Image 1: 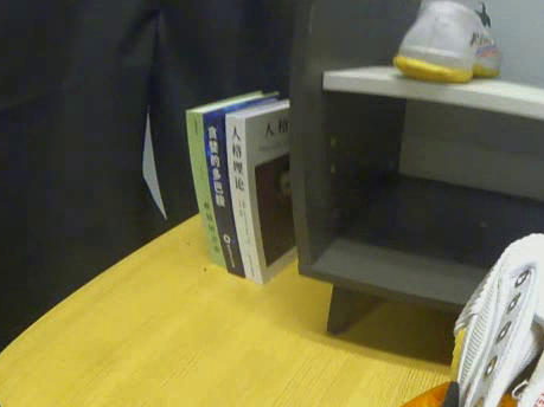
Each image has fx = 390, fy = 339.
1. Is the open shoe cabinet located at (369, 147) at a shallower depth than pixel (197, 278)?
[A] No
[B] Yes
[B]
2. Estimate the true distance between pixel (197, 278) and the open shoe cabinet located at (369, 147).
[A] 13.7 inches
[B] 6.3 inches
[A]
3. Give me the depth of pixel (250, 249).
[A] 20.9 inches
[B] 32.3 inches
[A]
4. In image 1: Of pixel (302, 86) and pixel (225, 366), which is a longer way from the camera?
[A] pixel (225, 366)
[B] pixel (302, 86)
[A]
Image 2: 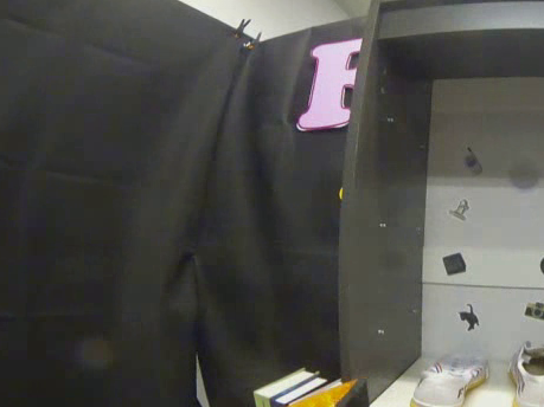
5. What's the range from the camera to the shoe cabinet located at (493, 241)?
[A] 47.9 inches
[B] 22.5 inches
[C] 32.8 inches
[B]
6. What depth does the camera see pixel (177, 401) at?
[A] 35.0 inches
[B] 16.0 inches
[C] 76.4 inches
[A]
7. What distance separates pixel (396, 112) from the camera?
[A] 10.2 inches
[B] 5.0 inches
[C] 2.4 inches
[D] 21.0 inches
[D]
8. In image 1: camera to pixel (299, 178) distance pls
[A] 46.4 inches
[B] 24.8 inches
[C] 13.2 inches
[C]
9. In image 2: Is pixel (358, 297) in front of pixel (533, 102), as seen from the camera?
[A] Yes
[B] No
[A]
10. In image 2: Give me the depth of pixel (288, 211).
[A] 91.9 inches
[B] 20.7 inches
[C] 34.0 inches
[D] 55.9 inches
[C]
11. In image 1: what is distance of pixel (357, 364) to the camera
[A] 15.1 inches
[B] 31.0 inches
[A]
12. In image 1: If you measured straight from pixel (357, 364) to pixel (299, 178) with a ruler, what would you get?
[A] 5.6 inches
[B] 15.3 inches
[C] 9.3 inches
[C]
